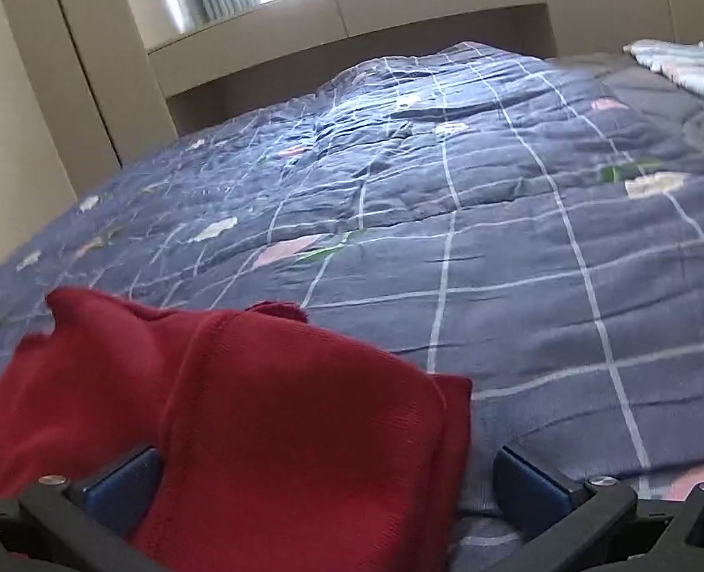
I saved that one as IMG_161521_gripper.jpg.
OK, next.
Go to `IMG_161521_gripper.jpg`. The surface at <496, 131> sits 46.0 centimeters from the camera.
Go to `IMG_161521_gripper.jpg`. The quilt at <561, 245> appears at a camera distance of 24.9 centimeters.
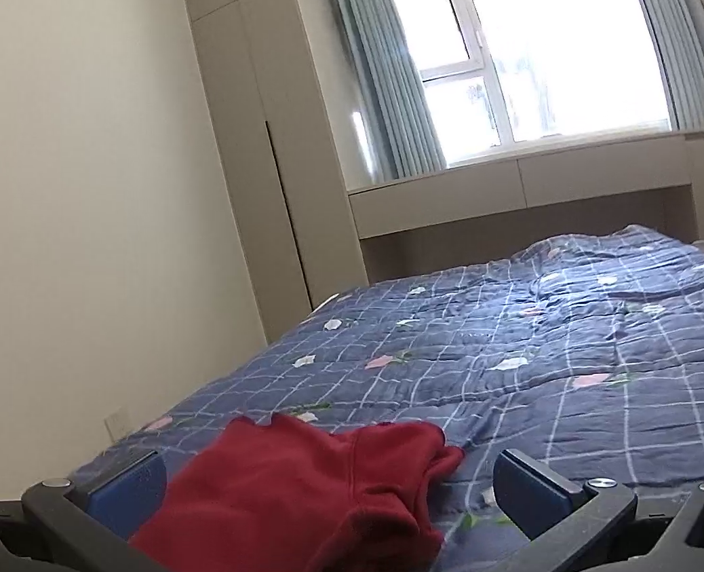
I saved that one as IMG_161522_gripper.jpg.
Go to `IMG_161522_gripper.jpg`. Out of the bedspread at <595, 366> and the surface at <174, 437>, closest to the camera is the bedspread at <595, 366>.
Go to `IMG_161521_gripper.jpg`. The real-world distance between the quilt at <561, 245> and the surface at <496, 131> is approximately 24.8 centimeters.
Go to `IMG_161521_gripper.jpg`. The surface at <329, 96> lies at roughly 107.5 centimeters from the camera.
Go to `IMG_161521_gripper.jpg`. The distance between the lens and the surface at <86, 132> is 176.5 centimeters.
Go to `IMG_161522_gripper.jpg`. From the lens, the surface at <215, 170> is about 220.6 centimeters away.
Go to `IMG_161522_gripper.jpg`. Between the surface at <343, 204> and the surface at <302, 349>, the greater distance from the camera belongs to the surface at <343, 204>.
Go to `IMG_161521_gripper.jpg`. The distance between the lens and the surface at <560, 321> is 19.5 centimeters.
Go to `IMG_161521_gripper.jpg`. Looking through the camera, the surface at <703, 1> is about 127.5 centimeters away.
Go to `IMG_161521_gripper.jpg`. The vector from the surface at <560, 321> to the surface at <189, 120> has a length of 192.2 centimeters.
